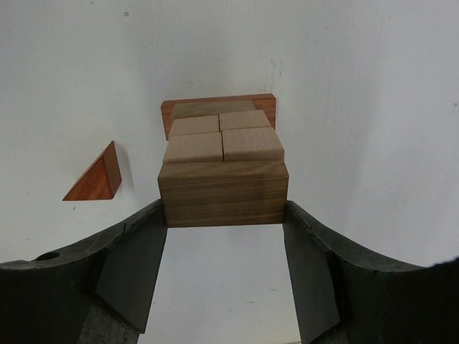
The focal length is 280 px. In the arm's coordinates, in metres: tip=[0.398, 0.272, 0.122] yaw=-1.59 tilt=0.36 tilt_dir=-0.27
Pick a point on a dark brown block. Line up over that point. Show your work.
Dark brown block: at (224, 192)
Spot straight below the gripper: (225, 205)
Offset right in the picture ≈ 0.000 m
Offset up in the picture ≈ 0.015 m
Picture right, in the arm's axes = (cos(yaw), sin(yaw)) = (cos(-1.59), sin(-1.59)) = (-0.019, -1.000)
Picture up, in the arm's axes = (-sin(yaw), cos(yaw)) = (1.000, -0.019)
Move = offset right × picture right + offset up × picture up = 0.000 × (-0.019, -1.000) + 0.015 × (1.000, -0.019) = (0.015, 0.000) m
Target = tip + move = (0.398, 0.272) + (0.015, 0.000) = (0.413, 0.272) m
Distance to move = √(0.015² + 0.000²) = 0.015 m
Lined up already (within 0.02 m)? 0.015 < 0.02, so yes
